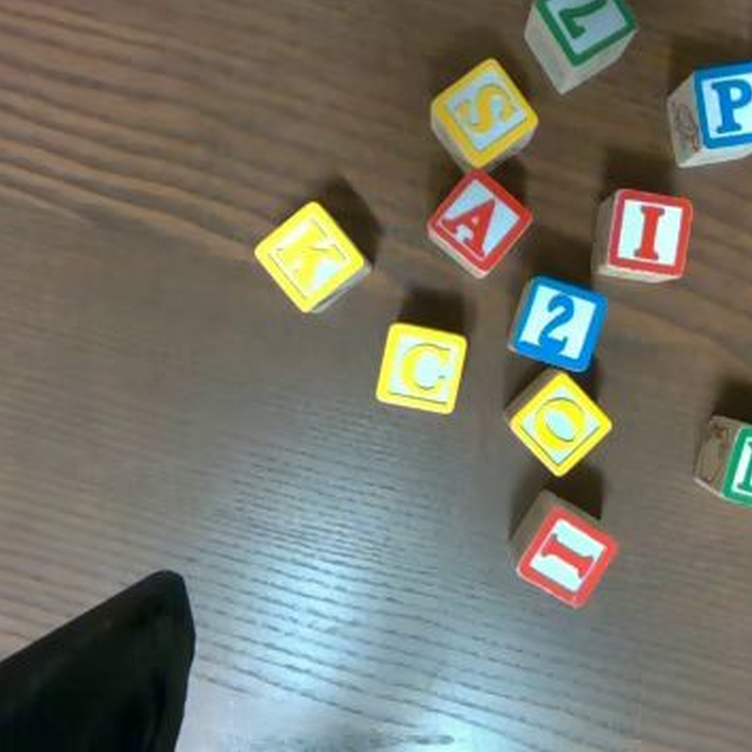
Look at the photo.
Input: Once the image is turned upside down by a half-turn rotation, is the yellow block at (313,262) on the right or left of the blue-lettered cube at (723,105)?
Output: right
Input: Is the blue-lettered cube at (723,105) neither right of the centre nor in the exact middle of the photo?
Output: no
